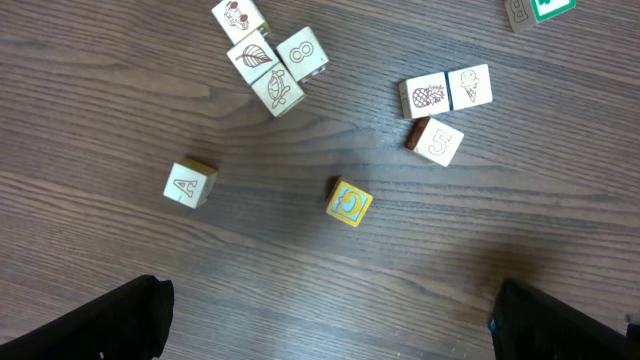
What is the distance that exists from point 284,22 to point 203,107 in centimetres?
10.1

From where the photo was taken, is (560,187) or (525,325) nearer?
(525,325)

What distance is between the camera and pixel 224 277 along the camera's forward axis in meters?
0.313

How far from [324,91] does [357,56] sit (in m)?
0.040

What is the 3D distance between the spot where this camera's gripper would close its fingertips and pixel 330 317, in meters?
0.243

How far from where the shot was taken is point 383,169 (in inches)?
11.43

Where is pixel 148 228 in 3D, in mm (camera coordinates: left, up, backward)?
(164, -45, -307)

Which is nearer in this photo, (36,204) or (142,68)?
(142,68)

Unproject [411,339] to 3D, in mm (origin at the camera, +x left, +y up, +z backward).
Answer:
(-89, -156, -319)

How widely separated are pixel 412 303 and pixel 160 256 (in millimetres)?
247

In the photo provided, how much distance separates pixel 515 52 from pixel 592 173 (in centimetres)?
12.8

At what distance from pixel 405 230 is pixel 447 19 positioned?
0.184 meters

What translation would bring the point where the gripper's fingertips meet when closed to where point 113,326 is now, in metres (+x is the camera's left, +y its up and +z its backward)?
(0.044, 0.002, 0.025)

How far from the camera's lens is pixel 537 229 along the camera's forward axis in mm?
295

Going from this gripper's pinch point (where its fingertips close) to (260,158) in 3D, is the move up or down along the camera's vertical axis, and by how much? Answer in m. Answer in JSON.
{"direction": "up", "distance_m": 0.054}

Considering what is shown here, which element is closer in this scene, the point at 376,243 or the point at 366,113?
the point at 366,113

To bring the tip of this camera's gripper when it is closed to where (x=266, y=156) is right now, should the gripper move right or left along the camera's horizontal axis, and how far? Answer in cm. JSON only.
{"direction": "left", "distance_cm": 4.8}

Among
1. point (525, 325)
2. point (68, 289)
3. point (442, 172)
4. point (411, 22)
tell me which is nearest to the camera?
point (525, 325)

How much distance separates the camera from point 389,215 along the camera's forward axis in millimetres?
297

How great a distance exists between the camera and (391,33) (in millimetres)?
270

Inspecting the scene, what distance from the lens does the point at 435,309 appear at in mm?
312

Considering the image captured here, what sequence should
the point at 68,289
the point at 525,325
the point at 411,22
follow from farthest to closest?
the point at 68,289
the point at 411,22
the point at 525,325

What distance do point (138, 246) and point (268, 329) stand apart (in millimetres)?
150

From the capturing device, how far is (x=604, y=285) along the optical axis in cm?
30.3

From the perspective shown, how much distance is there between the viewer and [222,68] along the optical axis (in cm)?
27.9

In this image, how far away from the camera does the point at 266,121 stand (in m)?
0.286

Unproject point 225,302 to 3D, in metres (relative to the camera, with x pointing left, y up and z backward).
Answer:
(0.094, -0.119, -0.318)
